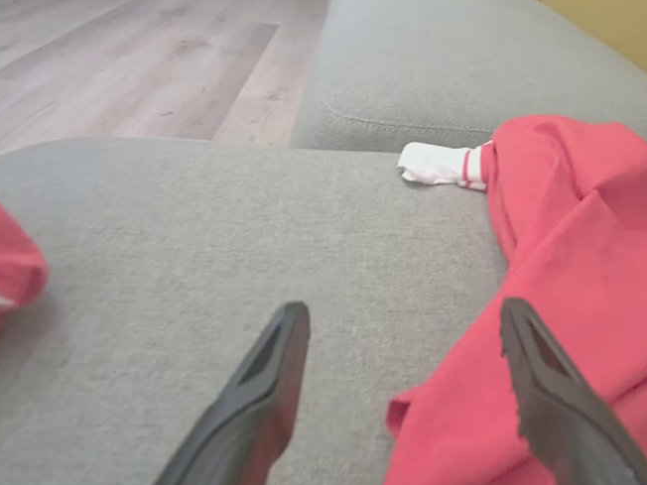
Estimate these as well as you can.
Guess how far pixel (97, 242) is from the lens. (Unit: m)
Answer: That's 0.283 metres.
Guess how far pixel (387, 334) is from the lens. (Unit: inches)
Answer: 8.5 inches, roughly.
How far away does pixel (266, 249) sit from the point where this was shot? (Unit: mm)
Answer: Approximately 271 millimetres.
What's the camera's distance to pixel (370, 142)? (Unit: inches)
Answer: The camera is 21.6 inches from pixel (370, 142).
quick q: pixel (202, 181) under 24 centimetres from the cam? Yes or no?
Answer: no
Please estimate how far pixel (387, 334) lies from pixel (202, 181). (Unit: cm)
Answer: My estimate is 18.5 centimetres.
